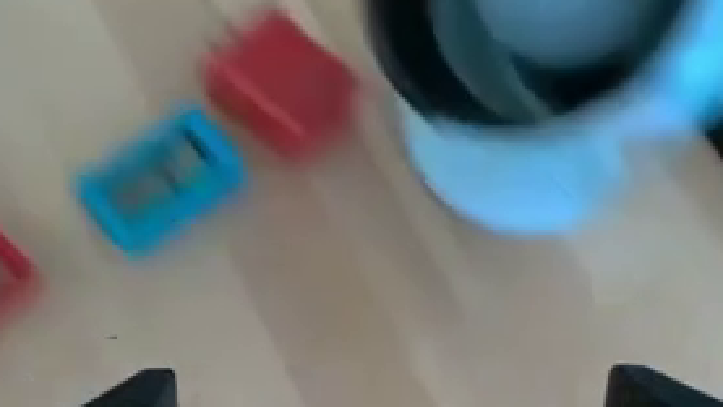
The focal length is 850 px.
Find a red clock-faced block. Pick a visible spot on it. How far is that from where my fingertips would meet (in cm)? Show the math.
Where the fingertips would meet: pixel (405, 406), depth ≈ 10.9 cm
Red clock-faced block: pixel (277, 82), depth ≈ 36.5 cm
Forward = object depth - fingertip depth = 36.5 - 10.9 = 25.6 cm
Right of the fingertips ≈ -3.0 cm
Down from the fingertips ≈ -9.6 cm
Straight-line distance = √(forward² + right² + down²) = √(25.6² + (-3.0)² + (-9.6)²) = 27.5 cm
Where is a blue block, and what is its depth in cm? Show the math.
Location: (173, 176)
Opposite edges: (99, 225), (229, 136)
Span in the image = √((229 - 99)² + (225 - 136)²) = 158 px
Actual span ≈ 6.7 cm
Distance from the camera = focal length × actual span / span in the image = 850 × 6.7 / 158 = 36.0 cm
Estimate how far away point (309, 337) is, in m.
0.35
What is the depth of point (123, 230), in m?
0.34
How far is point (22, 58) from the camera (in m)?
0.38
